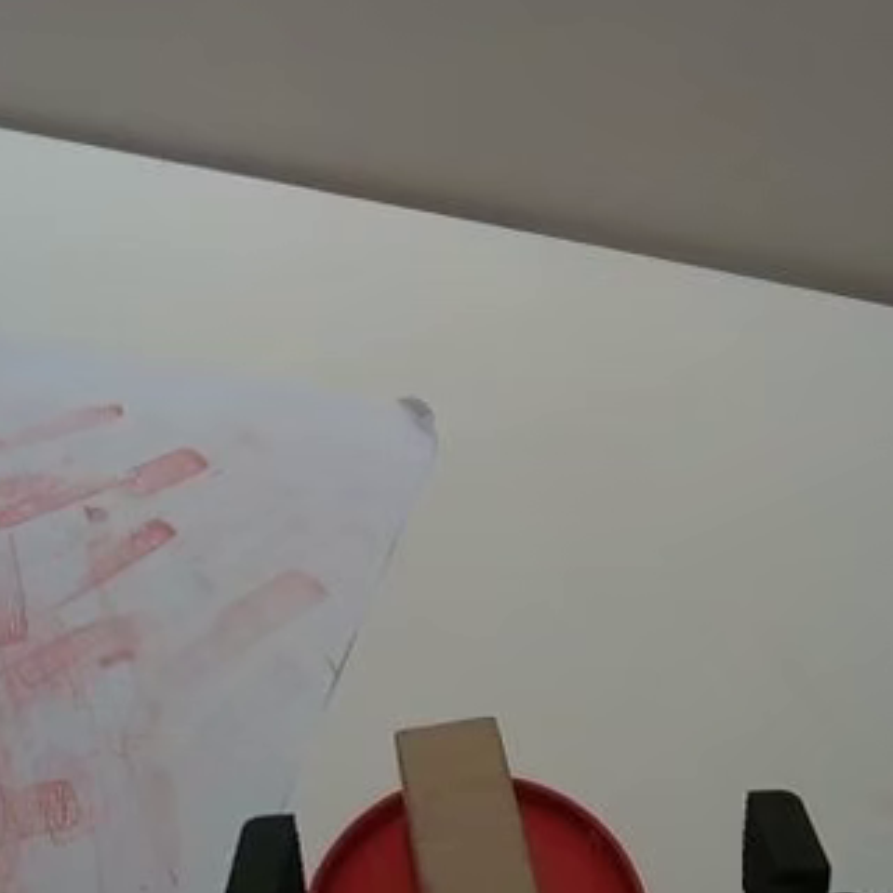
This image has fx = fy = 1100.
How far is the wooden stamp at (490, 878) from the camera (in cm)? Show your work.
True size ≈ 1.8 cm
Opposite edges: (423, 890), (530, 872)
Size in the image = √((530 - 423)² + (890 - 872)²) = 109 px
Distance = focal length × true size / size in the image = 1100 × 1.8 / 109 = 18.2 cm
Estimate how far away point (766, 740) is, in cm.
24.3
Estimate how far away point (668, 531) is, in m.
0.28
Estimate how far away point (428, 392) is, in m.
0.32
